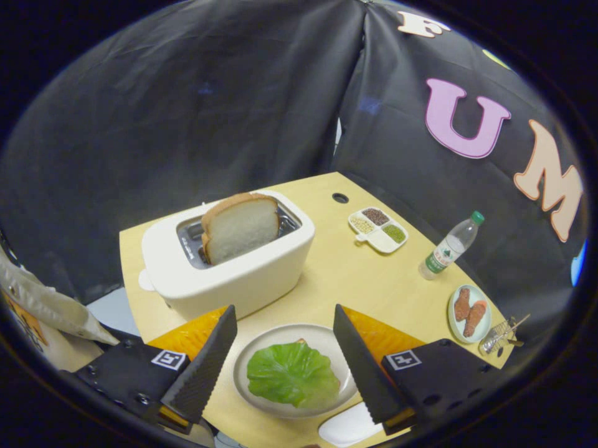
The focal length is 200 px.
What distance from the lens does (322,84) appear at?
591 mm

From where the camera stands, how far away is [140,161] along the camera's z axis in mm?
498

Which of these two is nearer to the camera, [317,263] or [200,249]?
[200,249]

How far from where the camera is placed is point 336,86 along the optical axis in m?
0.602

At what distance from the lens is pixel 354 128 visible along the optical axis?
713 millimetres

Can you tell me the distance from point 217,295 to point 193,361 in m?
0.144

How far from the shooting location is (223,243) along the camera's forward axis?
21.1 cm

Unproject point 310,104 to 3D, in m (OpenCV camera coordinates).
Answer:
(0.047, -0.522, 0.653)

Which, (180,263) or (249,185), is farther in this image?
(249,185)

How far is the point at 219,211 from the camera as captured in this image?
187mm

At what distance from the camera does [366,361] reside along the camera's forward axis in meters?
0.069

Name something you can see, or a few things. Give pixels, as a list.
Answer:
- leafy greens [293,375]
- toaster [229,259]
- water bottle [451,246]
- plate [256,354]

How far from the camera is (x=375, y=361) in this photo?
0.066m

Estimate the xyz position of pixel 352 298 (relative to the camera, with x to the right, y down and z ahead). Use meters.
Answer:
(0.108, 0.169, 0.370)

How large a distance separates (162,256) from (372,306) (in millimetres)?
375

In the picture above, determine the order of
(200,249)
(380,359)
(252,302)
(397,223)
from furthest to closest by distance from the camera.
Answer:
(397,223) > (252,302) > (200,249) > (380,359)

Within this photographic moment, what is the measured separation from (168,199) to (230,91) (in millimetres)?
503

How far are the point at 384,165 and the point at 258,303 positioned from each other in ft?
2.298
